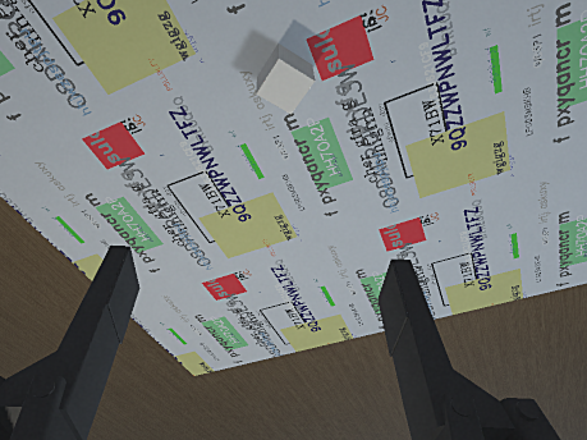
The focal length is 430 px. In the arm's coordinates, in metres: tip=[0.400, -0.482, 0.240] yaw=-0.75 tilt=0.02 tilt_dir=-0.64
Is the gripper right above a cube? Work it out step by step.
Cube: pixel (284, 79)
Where the gripper would land: (267, 20)
Error right in the image ≈ 0.016 m
Error up in the image ≈ -0.036 m
Image right, in the arm's axes = (cos(yaw), sin(yaw)) = (cos(-0.75), sin(-0.75)) = (0.732, -0.682)
Image up, in the arm's axes = (-sin(yaw), cos(yaw)) = (0.682, 0.732)
Move = error right · image right + error up · image up = 0.016 · (0.732, -0.682) + (-0.036) · (0.682, 0.732) = (-0.013, -0.037) m
Goal = tip + move = (0.400, -0.482) + (-0.013, -0.037) = (0.387, -0.519) m
Distance to move = √((-0.013)² + (-0.037)²) = 0.039 m
Lined up (within 0.02 m)? 0.039 ≥ 0.02, so no
